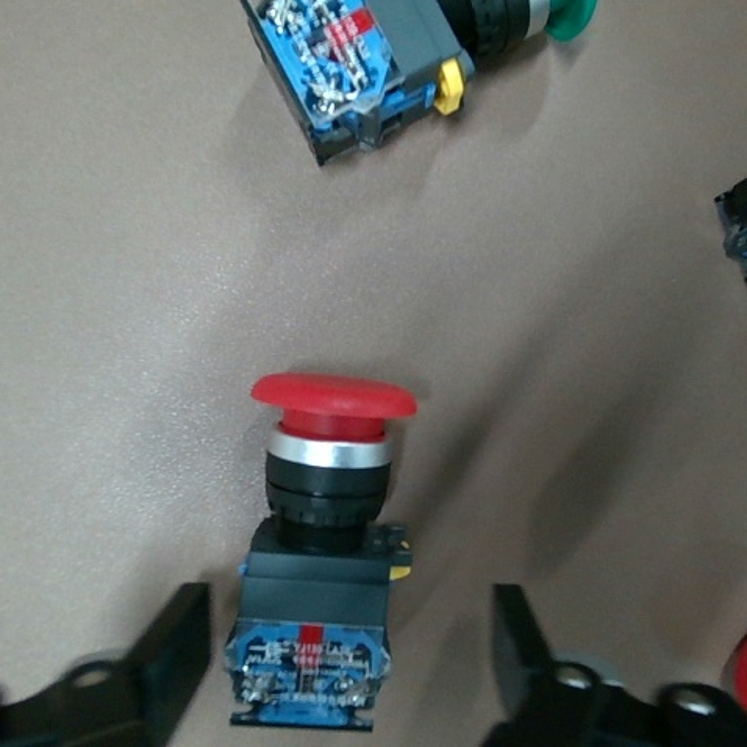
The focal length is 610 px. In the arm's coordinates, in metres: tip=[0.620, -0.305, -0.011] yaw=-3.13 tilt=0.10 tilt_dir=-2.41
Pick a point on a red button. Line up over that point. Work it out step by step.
Red button: at (322, 574)
Spot straight below the gripper: (351, 607)
Offset right in the picture ≈ -0.006 m
Offset up in the picture ≈ 0.020 m
Picture right, in the arm's axes = (cos(yaw), sin(yaw)) = (cos(-3.13), sin(-3.13)) = (-1.000, -0.012)
Picture up, in the arm's axes = (-sin(yaw), cos(yaw)) = (0.012, -1.000)
Move = offset right · picture right + offset up · picture up = -0.006 · (-1.000, -0.012) + 0.020 · (0.012, -1.000) = (0.006, -0.020) m
Target = tip + move = (0.620, -0.305) + (0.006, -0.020) = (0.626, -0.325) m
Length of the move = √(0.006² + (-0.020)²) = 0.021 m
Lined up to begin with (within 0.02 m)? 0.021 ≥ 0.02, so no
